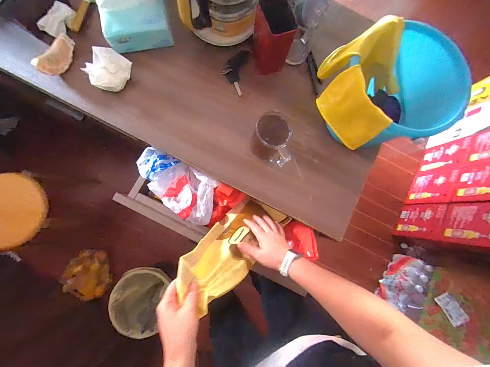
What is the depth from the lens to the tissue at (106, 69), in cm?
47.9
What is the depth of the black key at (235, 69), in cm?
52.7
